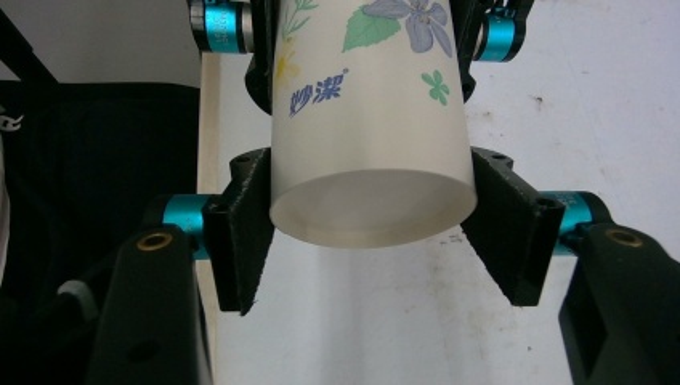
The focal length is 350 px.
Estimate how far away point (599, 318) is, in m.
0.064
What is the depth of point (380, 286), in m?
0.231
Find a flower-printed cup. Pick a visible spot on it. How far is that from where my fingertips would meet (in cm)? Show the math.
Where the fingertips would meet: pixel (367, 212), depth ≈ 11.2 cm
Flower-printed cup: pixel (374, 178), depth ≈ 7.4 cm
Forward = object depth - fingertip depth = 7.4 - 11.2 = -3.8 cm
Right of the fingertips ≈ -0.1 cm
Down from the fingertips ≈ -0.9 cm
Total distance = √(forward² + right² + down²) = √((-3.8)² + (-0.1)² + (-0.9)²) = 3.9 cm
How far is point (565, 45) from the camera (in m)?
0.311
